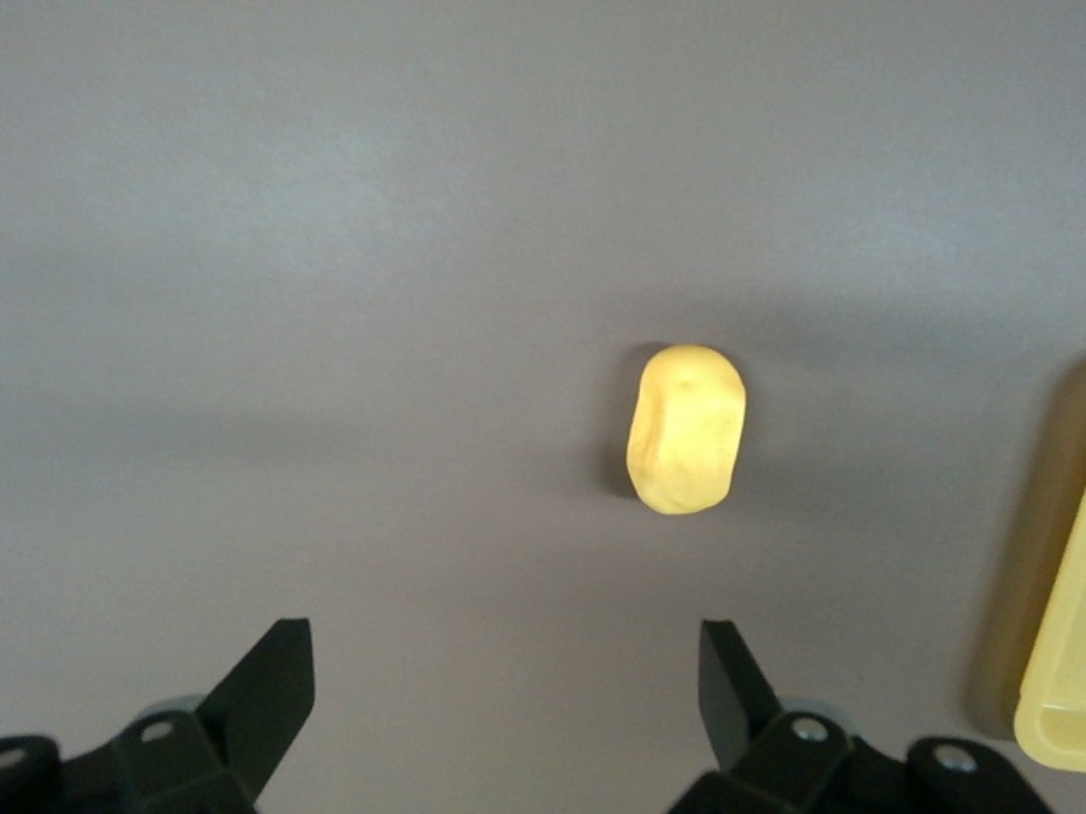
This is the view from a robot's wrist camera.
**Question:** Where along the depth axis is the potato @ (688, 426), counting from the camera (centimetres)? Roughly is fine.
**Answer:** Roughly 32 cm.

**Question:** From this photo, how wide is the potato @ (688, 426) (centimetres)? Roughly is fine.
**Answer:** My estimate is 6 cm.

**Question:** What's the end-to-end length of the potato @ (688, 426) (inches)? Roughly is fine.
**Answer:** Roughly 3 in at its longest.

